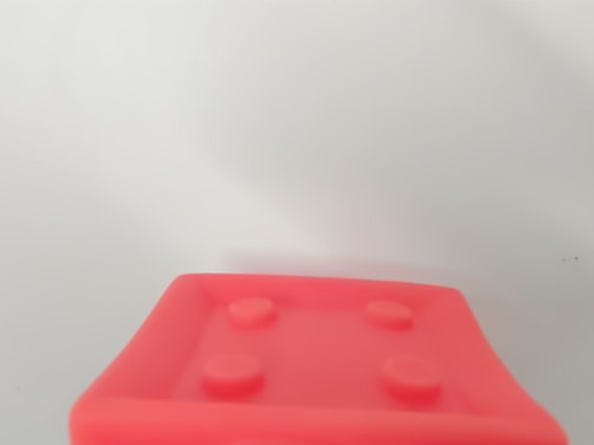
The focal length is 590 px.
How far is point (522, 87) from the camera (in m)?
0.127
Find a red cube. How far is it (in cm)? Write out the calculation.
Pixel: (285, 419)
Opposite edges: (72, 419), (552, 419)
Span in pixels = 552 − 72 = 480 px
Actual span ≈ 5.6 cm
Distance from the camera = focal length × actual span ÷ span in pixels = 590 × 5.6 ÷ 480 = 6.9 cm
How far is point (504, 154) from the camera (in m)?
0.131
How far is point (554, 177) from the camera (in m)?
0.132
